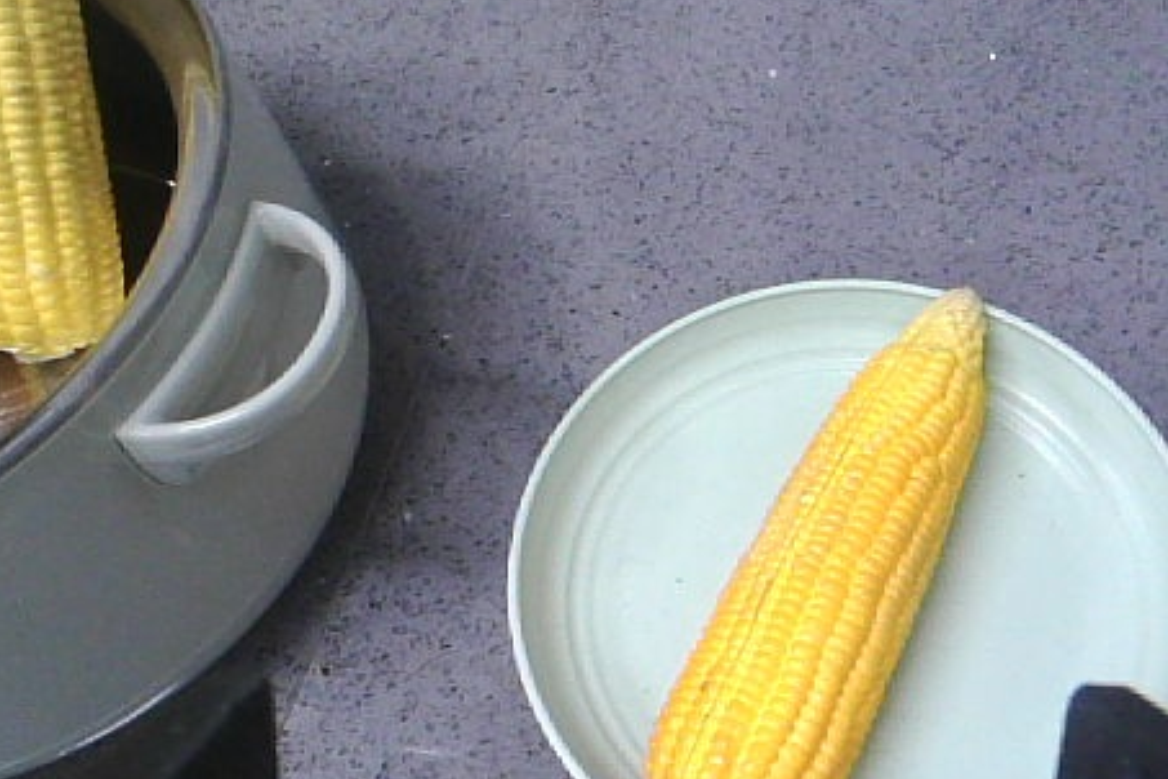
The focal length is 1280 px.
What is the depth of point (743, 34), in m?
0.522
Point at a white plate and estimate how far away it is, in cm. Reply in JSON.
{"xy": [1073, 579], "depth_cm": 37.5}
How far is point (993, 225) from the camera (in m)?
0.460
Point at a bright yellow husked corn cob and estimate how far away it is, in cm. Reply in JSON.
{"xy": [774, 700], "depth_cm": 32.6}
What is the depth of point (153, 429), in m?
0.289
